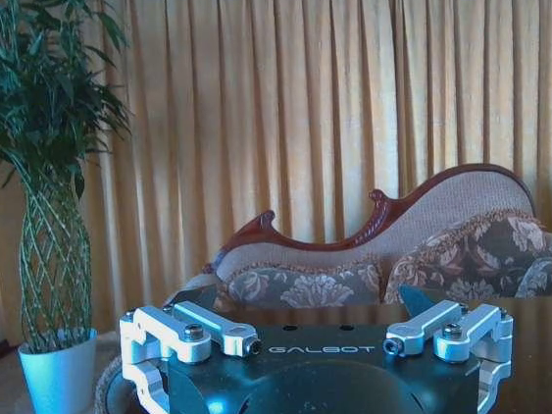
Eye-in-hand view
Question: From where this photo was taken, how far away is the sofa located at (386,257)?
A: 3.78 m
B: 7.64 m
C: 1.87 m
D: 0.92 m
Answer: C

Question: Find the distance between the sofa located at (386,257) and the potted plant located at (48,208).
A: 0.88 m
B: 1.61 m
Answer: B

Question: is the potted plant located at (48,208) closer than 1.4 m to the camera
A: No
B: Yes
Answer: A

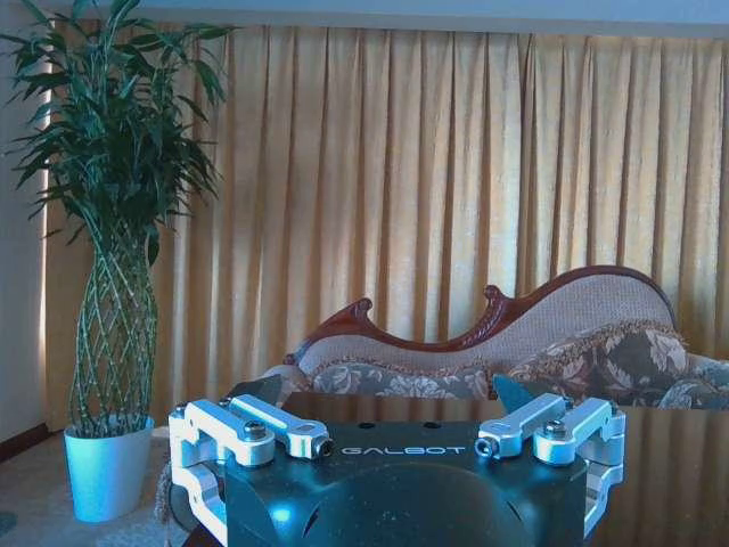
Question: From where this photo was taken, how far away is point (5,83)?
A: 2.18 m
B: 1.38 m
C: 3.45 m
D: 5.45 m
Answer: A

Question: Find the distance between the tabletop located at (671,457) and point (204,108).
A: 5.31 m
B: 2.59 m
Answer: B

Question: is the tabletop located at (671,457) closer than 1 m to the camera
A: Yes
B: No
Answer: A

